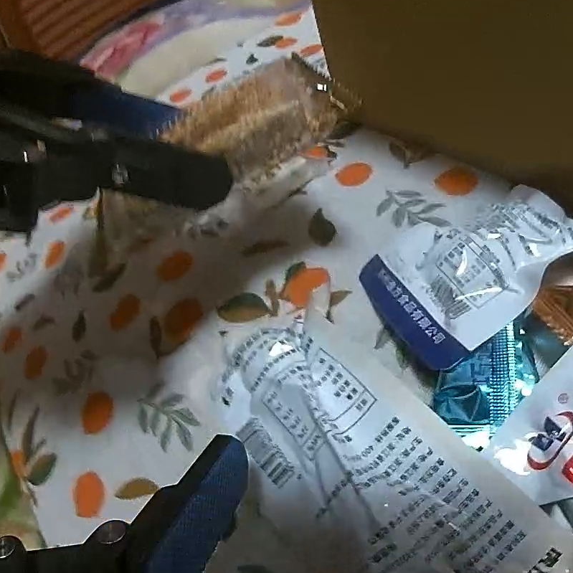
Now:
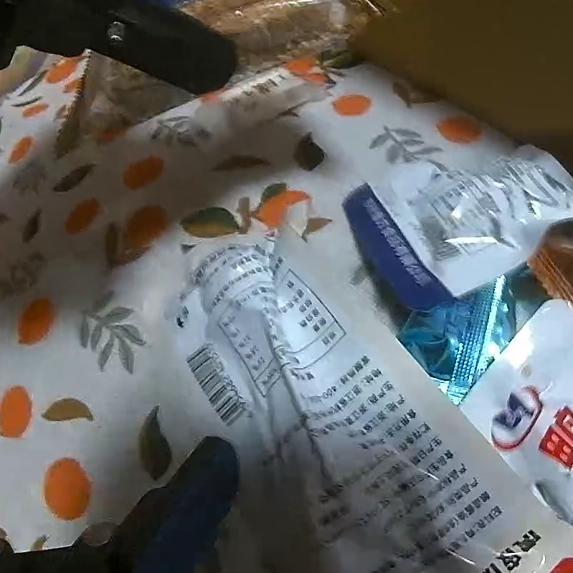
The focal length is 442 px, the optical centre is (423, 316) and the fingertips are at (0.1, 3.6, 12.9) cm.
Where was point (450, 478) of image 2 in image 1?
[478, 512]
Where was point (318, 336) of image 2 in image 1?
[352, 404]
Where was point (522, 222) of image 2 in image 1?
[523, 266]
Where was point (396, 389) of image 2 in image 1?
[424, 442]
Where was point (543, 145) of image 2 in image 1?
[535, 184]
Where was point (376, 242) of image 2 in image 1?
[393, 309]
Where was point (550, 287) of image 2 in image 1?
[555, 325]
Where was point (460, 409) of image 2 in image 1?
[483, 451]
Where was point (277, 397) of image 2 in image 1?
[322, 460]
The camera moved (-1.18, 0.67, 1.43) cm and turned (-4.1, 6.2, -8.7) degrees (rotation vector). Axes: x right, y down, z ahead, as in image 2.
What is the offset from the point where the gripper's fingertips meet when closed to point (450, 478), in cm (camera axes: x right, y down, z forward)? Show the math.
Match in image 1: (478, 512)
Lens distortion: significant, but it mostly cancels in the depth
Without the rotation = (478, 512) rotated by (4.1, -6.2, 8.7) degrees = (402, 477)
Disparity in x = 402 − 450 = -48 px
Pixels from centre = 402 − 423 = -21 px
Depth = (focal length × move right − pixels from centre × move ahead) / disparity = (442 × (-1.18) − (-21) × 1.43) / (-48) = (-521.56 − (-30.03)) / (-48) = -491.53 / (-48) = 10.2 cm
Right of the camera ≈ 0.7 cm
Down from the camera ≈ 3.9 cm
From the fingertips = (right, down, depth) − fingertips = (0.7, 3.9, 10.2) − (0.1, 3.6, 12.9) = (0.6, 0.3, -2.7) cm
Between the fingers? maybe
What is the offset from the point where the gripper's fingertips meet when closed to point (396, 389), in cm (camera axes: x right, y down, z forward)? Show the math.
Match in image 1: (424, 442)
Lens distortion: small
Without the rotation = (424, 442) rotated by (4.1, -6.2, 8.7) degrees = (360, 404)
Disparity in x = 360 − 396 = -36 px
Pixels from centre = 360 − 423 = -63 px
Depth = (focal length × move right − pixels from centre × move ahead) / disparity = (442 × (-1.18) − (-63) × 1.43) / (-36) = (-521.56 − (-90.09)) / (-36) = -431.47 / (-36) = 12.0 cm
Right of the camera = (x − centre x) × depth / focal length = (396 − 423) × 12.0 / 442 = -0.7 cm
Down from the camera = (y − centre y) × depth / focal length = (389 − 316) × 12.0 / 442 = 2.0 cm
From the fingertips = (right, down, depth) − fingertips = (-0.7, 2.0, 12.0) − (0.1, 3.6, 12.9) = (-0.8, -1.6, -0.9) cm
Between the fingers? no
